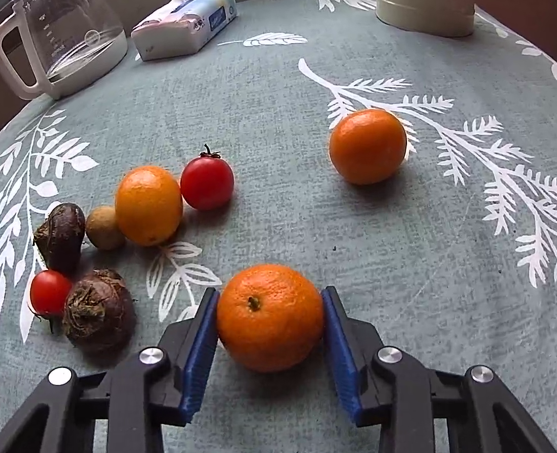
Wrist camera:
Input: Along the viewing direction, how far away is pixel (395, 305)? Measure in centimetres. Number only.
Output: 12.2
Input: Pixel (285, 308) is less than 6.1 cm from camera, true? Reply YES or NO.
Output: NO
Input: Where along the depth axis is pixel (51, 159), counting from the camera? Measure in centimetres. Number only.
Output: 24.4
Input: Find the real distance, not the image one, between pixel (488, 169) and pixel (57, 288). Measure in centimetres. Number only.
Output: 25.1
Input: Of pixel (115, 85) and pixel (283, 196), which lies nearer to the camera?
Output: pixel (283, 196)
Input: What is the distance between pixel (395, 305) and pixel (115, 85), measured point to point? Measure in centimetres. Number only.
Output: 35.7
